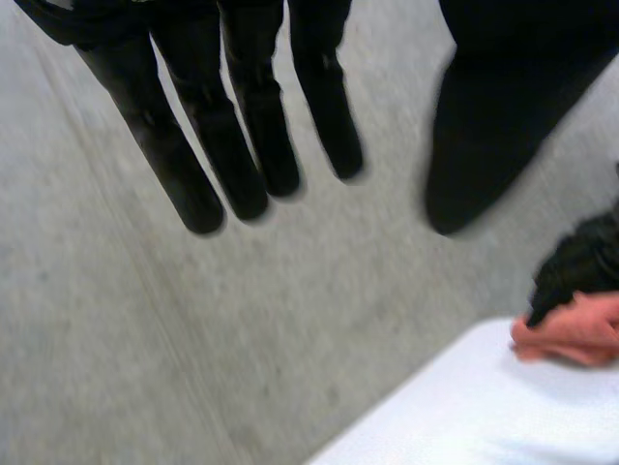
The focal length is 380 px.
Q: Is the separation between the surface at column 560, row 425 and the camera under 80 cm?
A: Yes
Q: Estimate how far from the lens the surface at column 368, row 363 is.
A: 78.3 cm
Q: Find out if the surface at column 212, row 271 is farther than 100 cm from the camera
A: No
Q: In terms of distance to the camera, which is greater: the surface at column 64, row 107 or the surface at column 510, row 412?
A: The surface at column 64, row 107
Q: What's the z-distance of the surface at column 27, row 449 from the camera?
A: 52.9 cm
Q: Distance from the surface at column 588, row 172 to the surface at column 560, row 425?
A: 115.9 cm
